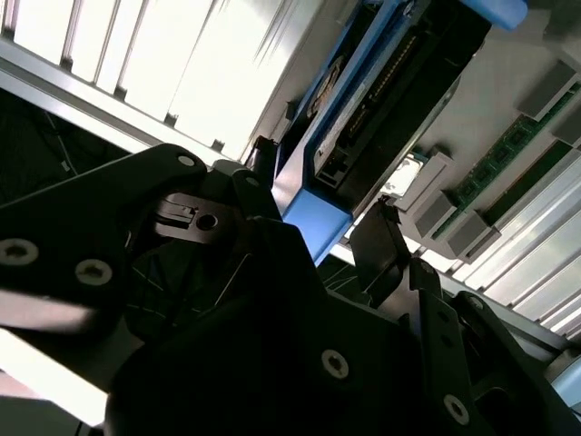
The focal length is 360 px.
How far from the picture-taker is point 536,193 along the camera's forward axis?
290 millimetres

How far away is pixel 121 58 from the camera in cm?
24.9

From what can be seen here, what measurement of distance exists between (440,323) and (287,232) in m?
0.045

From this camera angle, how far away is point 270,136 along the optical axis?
26.7cm

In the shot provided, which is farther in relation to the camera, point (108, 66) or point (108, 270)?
point (108, 66)

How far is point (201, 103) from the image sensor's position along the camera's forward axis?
0.263m

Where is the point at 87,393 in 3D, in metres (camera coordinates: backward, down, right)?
(-0.058, 0.029, -0.033)

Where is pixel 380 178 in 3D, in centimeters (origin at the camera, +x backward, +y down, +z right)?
(-12.4, -1.3, 3.2)

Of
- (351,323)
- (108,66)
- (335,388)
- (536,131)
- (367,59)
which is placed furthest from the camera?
(108,66)

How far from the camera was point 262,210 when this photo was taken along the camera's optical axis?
10.3 centimetres

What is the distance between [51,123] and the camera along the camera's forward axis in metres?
1.094

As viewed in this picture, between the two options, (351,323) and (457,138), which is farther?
(457,138)

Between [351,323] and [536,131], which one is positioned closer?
[351,323]

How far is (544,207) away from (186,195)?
12.29 inches

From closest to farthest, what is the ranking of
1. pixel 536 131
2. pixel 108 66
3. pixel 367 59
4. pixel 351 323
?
pixel 351 323, pixel 367 59, pixel 536 131, pixel 108 66

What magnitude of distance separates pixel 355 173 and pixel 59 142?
4.156 feet

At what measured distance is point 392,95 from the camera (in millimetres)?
113

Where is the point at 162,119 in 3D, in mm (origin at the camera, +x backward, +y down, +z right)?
(-270, -73, -95)

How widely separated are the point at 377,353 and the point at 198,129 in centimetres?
23.4

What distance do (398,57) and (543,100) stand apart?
0.178 metres

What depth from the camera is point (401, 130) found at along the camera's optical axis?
11.5 centimetres

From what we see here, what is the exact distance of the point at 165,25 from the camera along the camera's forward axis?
237mm

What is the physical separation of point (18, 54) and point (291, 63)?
0.628 ft
